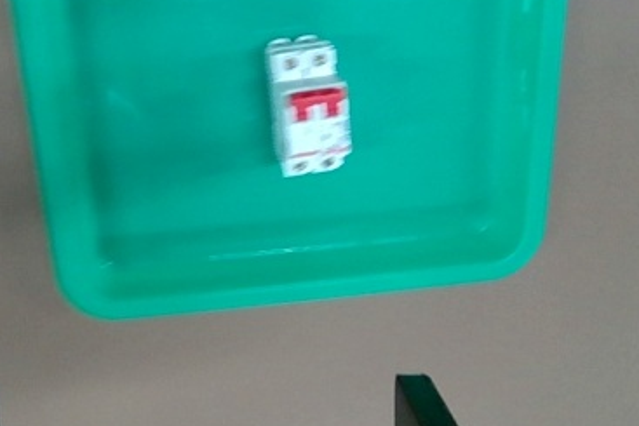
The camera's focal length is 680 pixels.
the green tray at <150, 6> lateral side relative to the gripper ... left
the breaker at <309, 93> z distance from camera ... 37.3 centimetres
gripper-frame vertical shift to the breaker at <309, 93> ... up by 6.3 centimetres
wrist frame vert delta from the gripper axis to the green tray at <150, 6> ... up by 11.5 centimetres
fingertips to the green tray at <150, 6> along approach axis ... 26.7 centimetres
